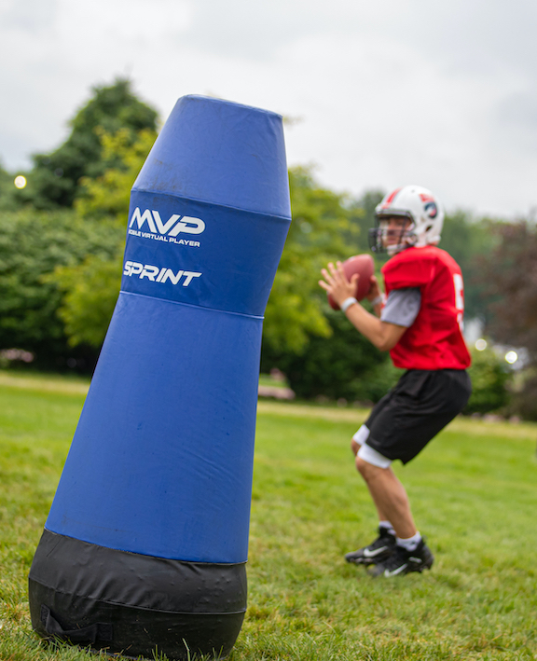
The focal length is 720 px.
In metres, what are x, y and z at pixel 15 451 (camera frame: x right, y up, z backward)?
(-2.28, -1.09, -6.46)

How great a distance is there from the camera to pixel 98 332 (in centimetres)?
1445

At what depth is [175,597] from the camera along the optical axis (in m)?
2.43

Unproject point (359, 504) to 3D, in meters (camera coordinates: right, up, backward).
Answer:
(0.78, -1.49, -6.13)

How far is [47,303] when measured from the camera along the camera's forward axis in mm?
17150

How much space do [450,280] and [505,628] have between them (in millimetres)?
1808

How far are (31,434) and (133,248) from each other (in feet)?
18.3

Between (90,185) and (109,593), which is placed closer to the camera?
(109,593)

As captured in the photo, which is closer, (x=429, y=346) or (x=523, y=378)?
(x=429, y=346)

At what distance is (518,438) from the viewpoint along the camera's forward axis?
14.2 meters

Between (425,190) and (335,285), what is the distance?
85cm

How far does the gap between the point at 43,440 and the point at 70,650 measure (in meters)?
5.10

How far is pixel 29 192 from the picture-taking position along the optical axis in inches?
1078

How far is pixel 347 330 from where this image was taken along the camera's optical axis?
19.8 metres

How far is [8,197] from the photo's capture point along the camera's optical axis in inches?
1151

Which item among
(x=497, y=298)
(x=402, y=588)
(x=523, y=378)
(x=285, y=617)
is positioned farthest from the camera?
(x=497, y=298)

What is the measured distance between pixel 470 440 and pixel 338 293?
10209mm

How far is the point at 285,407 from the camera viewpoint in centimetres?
1627

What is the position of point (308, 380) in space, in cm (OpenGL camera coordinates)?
(110, -139, -1980)

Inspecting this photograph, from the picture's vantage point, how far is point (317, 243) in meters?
24.8

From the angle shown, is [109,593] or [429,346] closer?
[109,593]

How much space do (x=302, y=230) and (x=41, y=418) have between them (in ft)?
34.1

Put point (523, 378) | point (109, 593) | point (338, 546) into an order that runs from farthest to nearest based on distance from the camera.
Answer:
point (523, 378)
point (338, 546)
point (109, 593)
